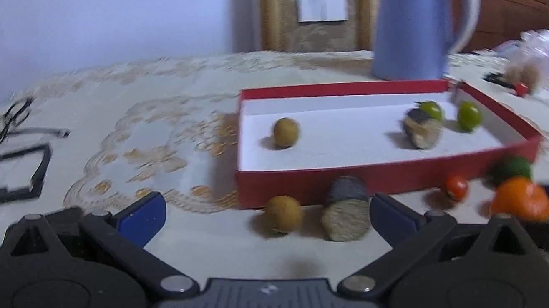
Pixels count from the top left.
If the brown round fruit at x=285, y=129 were nudged slightly leftward in the image, would it get farther sideways from the blue kettle?
yes
Towing the blue kettle and the brown round fruit at x=285, y=129 away from the lens together, is the brown round fruit at x=285, y=129 the trailing one?
yes
Under the rule 'ignore the brown round fruit at x=285, y=129 unless it is the nearer of it and the blue kettle to the lens', is the brown round fruit at x=285, y=129 ignored?
no
If you stuck a marker halfway between the brown round fruit at x=285, y=129 and the blue kettle, which side of the marker would the blue kettle be on, right or left?
right
